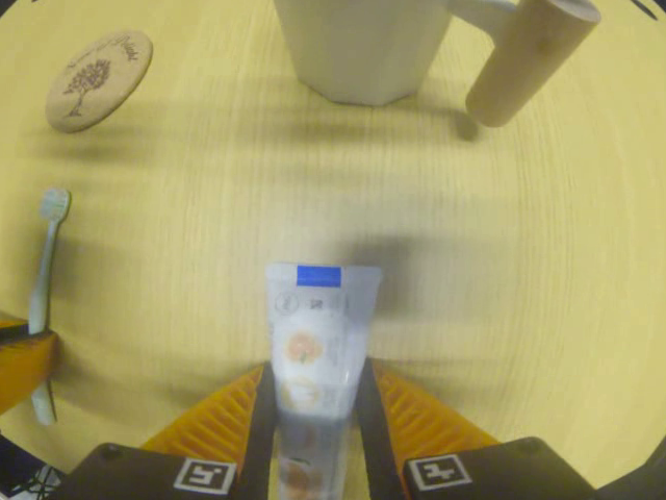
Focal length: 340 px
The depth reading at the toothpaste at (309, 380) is 11.8 centimetres.
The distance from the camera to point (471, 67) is 15.2 centimetres.
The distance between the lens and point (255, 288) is 14.5 centimetres.
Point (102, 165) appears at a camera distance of 15.2 centimetres.
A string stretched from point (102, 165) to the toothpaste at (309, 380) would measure 16.4 centimetres.
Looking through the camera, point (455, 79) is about 15.1 centimetres away.
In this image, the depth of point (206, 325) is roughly 14.5 centimetres.
